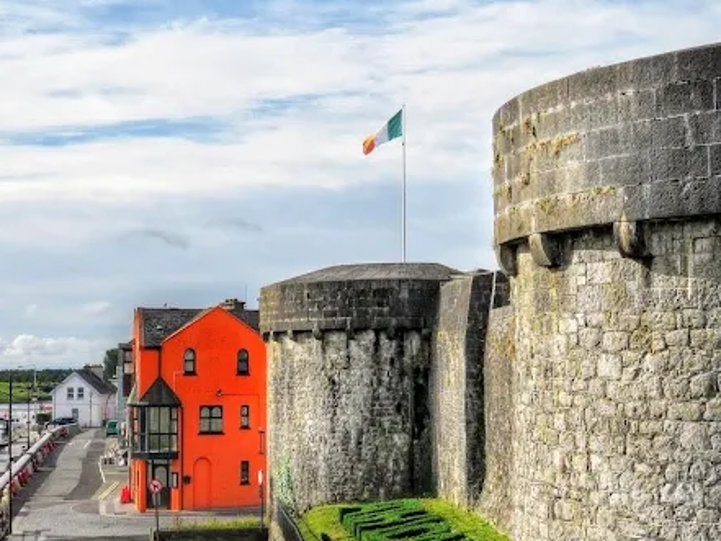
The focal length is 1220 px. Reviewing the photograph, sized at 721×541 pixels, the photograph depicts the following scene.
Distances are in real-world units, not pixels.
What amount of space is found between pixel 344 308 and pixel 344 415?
2695 mm

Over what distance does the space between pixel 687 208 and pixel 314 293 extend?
21794 millimetres

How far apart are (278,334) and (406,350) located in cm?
390

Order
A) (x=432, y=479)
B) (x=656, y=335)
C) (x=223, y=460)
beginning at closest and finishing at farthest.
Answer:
(x=656, y=335)
(x=432, y=479)
(x=223, y=460)

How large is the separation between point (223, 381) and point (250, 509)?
5.23 meters

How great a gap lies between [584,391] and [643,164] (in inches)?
78.9

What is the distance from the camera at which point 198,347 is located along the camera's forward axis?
47.5 m

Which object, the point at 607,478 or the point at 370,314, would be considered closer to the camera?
the point at 607,478

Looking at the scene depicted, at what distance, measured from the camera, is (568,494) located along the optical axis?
34.3 ft

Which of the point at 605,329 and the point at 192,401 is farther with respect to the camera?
the point at 192,401

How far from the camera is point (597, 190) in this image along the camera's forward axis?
10.1 meters

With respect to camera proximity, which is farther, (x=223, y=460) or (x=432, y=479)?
(x=223, y=460)

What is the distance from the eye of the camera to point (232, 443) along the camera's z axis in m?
46.8

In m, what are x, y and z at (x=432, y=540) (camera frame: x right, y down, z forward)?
(1.25, 4.68, 21.10)

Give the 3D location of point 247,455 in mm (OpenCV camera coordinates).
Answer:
(-4322, 7081, 46883)

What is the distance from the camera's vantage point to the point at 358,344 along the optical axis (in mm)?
30534

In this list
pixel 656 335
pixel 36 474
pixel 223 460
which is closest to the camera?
pixel 656 335

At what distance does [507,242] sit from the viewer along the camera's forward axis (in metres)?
11.7

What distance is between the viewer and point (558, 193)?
1053 centimetres

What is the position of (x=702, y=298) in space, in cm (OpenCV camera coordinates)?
(266, 22, 948)

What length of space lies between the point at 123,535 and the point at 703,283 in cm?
3039

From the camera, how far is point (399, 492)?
30.1 m

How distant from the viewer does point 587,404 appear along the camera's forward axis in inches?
405
